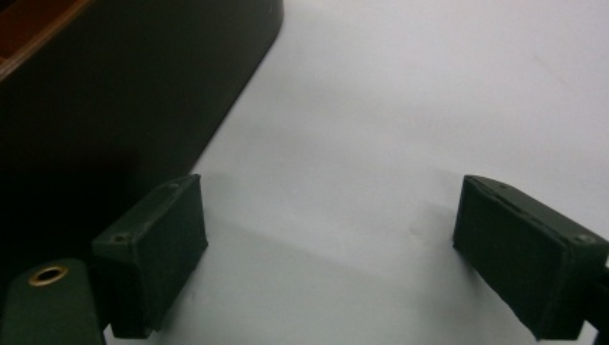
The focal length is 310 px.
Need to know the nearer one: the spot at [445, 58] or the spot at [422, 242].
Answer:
The spot at [422, 242].
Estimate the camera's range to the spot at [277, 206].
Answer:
About 13 centimetres.
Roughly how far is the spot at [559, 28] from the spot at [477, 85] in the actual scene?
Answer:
About 7 centimetres.
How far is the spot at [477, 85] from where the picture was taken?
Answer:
About 16 centimetres.
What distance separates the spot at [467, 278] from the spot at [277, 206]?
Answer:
About 8 centimetres.
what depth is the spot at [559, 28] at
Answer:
About 17 centimetres.
